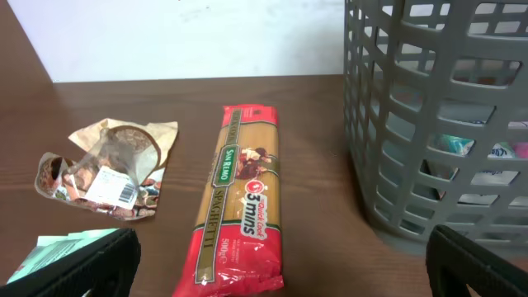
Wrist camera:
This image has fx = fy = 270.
Is the gripper to the left or right of the spaghetti packet seen at x=233, y=262 in the image?
[A] right [B] left
-> A
Hey, how would you shift the spaghetti packet seen at x=233, y=262 so it ends up where the white label seen at x=112, y=190 is? Use the camera's left/right, up/down and forward/back.
[A] 149 mm to the right, 47 mm up, 81 mm forward [B] 149 mm to the left, 47 mm down, 81 mm forward [C] 149 mm to the right, 47 mm down, 81 mm forward [D] 149 mm to the left, 47 mm up, 81 mm forward
-> D
